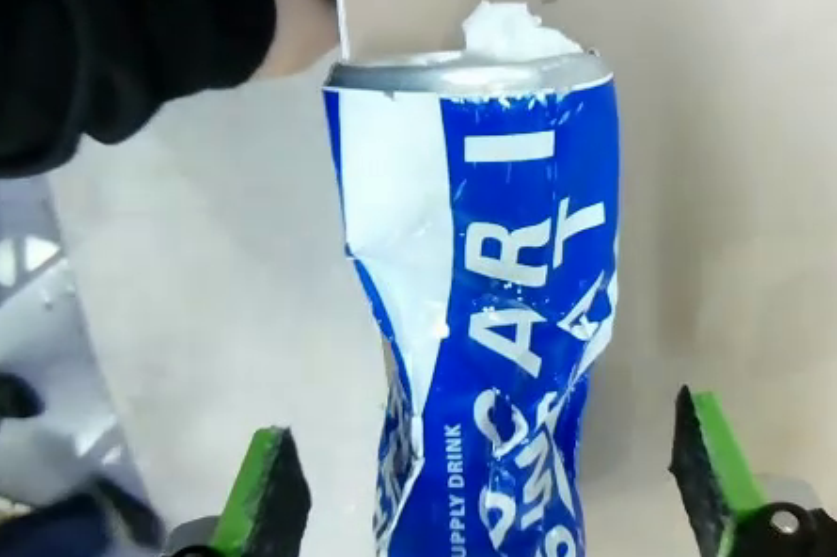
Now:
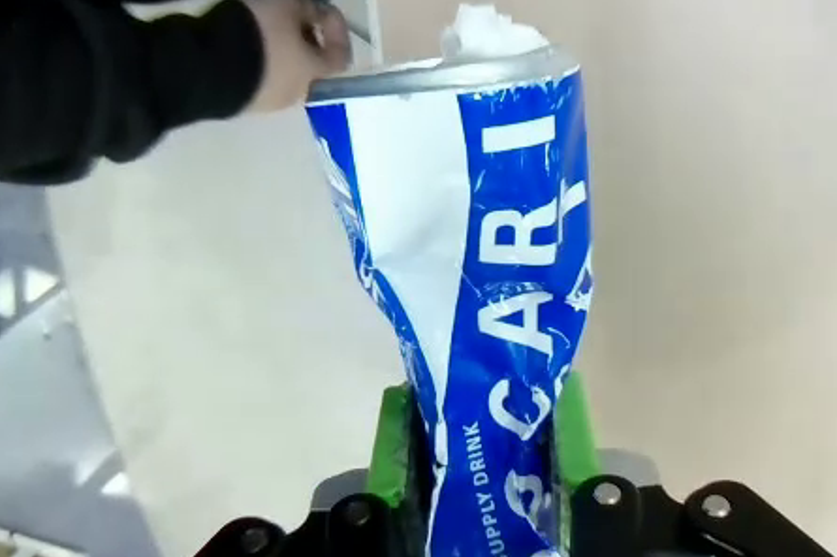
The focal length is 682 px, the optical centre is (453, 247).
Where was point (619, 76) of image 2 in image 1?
[680, 74]
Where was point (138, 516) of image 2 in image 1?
[140, 486]
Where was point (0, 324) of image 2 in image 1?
[1, 293]
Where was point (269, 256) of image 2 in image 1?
[273, 227]
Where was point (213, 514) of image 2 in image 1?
[215, 488]
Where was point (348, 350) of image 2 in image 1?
[354, 325]
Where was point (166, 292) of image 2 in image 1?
[168, 262]
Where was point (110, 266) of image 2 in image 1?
[110, 235]
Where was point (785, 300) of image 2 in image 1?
out of view
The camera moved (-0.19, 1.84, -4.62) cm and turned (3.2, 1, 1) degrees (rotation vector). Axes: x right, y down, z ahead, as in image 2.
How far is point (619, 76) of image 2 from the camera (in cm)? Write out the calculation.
Match in image 1: (680, 74)
Lens distortion: too large to triangulate
Depth by eye ≈ 18.4 cm
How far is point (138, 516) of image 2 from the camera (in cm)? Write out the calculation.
Match in image 1: (140, 486)
Lens distortion: too large to triangulate
Depth by eye ≈ 153.9 cm
